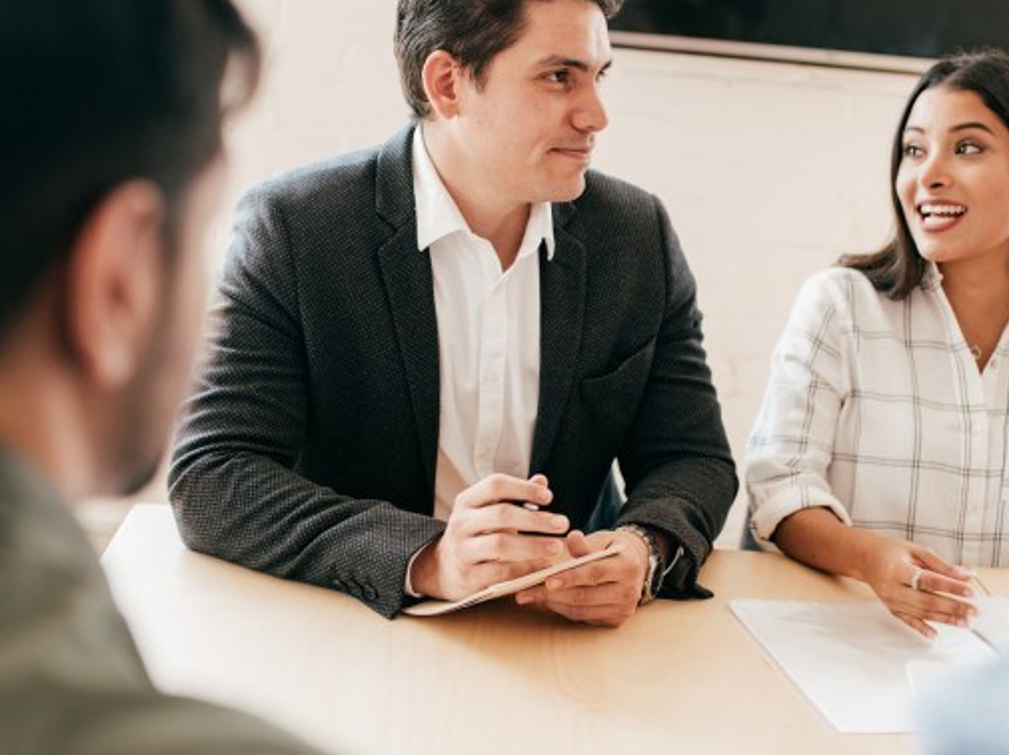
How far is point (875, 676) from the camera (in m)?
1.43
